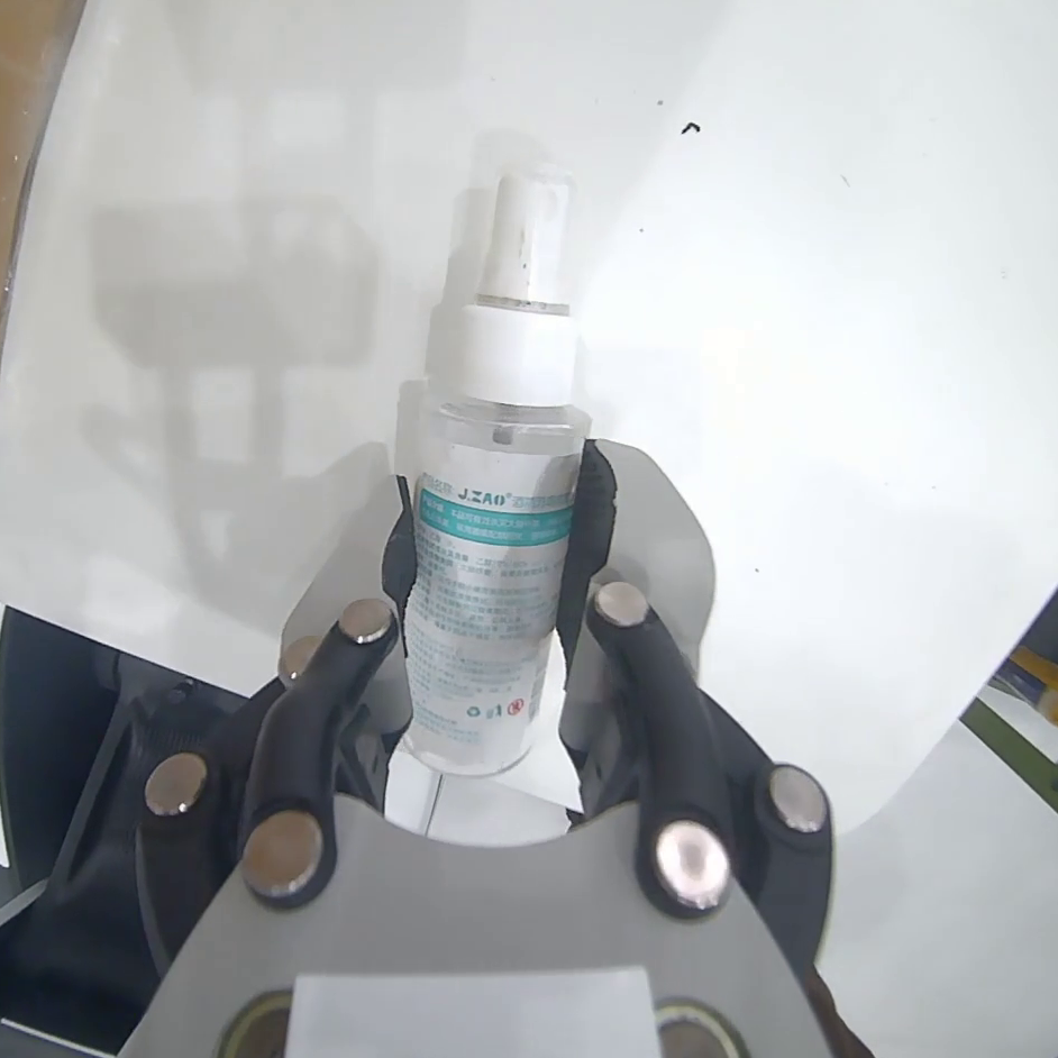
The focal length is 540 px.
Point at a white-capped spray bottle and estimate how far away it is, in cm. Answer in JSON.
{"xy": [502, 434], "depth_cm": 10.6}
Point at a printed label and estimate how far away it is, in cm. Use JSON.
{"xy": [492, 516], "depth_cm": 11.0}
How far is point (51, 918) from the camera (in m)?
0.53
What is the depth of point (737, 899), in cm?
5.4
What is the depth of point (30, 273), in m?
0.14
